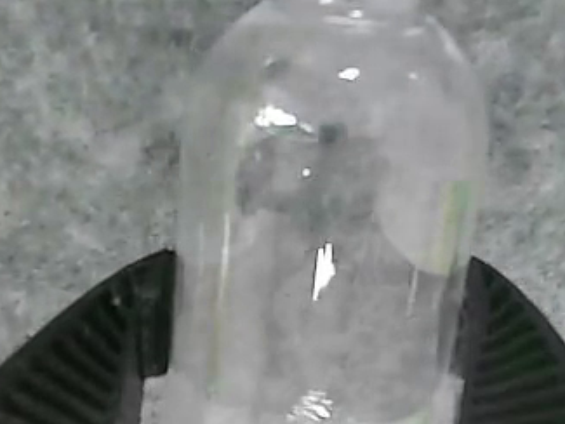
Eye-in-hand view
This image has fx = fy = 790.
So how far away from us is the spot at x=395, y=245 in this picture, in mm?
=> 129
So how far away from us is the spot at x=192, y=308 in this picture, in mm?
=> 129
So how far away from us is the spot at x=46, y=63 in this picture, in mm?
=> 119
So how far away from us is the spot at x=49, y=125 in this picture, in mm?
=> 123
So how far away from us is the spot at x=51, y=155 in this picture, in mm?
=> 125
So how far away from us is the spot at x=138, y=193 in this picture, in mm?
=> 130
